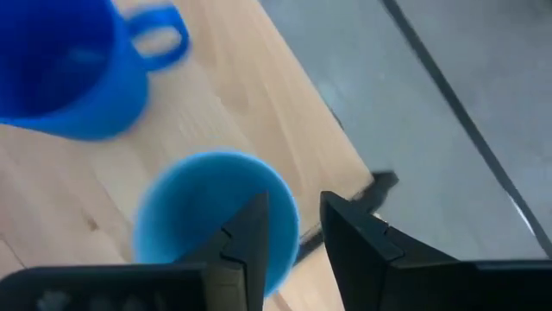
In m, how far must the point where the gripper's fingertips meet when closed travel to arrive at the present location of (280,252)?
0.047

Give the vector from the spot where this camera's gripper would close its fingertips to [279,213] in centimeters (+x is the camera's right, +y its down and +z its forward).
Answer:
(-0.8, 1.3, 4.2)

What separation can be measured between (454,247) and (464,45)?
1.112 meters

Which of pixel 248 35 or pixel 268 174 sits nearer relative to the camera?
pixel 268 174

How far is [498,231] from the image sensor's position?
1.507 m

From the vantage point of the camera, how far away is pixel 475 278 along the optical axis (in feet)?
0.127

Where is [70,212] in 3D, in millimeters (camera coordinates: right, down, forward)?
(-249, 70, 337)

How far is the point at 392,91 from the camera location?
1.423 meters

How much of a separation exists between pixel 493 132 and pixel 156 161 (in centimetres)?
188.6

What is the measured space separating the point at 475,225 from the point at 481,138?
1.564ft

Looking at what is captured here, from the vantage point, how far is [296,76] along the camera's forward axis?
25.9 cm

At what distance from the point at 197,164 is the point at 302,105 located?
13.6 centimetres

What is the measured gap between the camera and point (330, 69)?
1.351 metres

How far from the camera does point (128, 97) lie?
0.175 meters

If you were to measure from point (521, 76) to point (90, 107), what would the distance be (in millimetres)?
2212

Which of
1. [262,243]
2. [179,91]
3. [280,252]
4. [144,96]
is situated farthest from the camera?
[179,91]

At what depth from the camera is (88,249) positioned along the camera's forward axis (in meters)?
0.337

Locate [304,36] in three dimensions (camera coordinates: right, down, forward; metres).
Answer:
(0.136, -0.564, 1.335)

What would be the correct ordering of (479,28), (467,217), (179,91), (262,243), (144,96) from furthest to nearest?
(479,28), (467,217), (179,91), (144,96), (262,243)

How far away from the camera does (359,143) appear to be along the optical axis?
4.422ft

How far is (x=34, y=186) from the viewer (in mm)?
331

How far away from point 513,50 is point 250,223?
2221 mm

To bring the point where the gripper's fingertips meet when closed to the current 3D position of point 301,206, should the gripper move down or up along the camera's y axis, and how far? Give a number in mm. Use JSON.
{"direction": "down", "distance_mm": 27}

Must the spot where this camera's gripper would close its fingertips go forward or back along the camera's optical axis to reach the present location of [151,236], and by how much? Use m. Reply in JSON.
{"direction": "forward", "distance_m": 0.022}

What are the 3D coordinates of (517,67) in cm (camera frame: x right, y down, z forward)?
(143.4, -51.7, 164.7)

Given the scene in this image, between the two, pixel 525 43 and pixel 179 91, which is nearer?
pixel 179 91

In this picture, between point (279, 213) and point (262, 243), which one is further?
point (279, 213)
